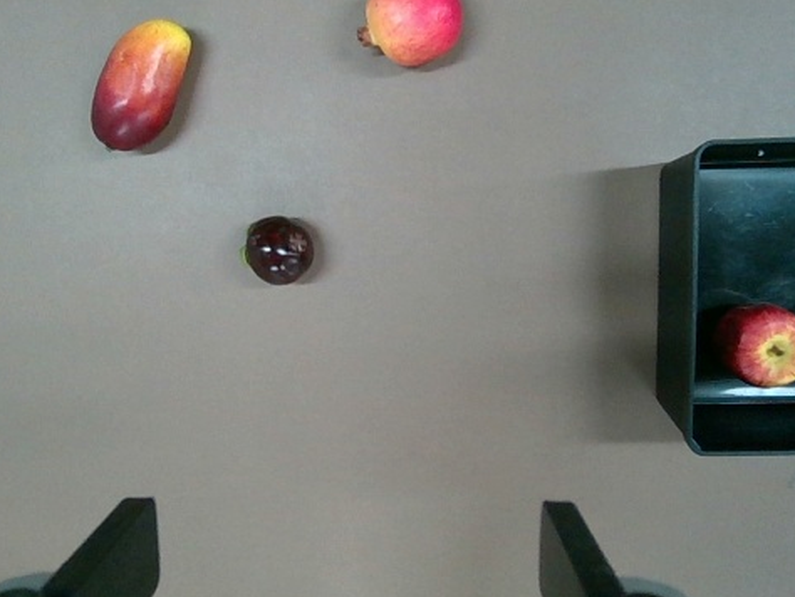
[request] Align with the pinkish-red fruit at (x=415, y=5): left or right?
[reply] right
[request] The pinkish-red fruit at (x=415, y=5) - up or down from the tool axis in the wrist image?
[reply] up
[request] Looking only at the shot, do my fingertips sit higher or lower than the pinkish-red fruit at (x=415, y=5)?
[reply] lower
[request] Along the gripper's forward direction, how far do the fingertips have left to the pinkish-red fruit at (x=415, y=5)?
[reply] 36.6 cm
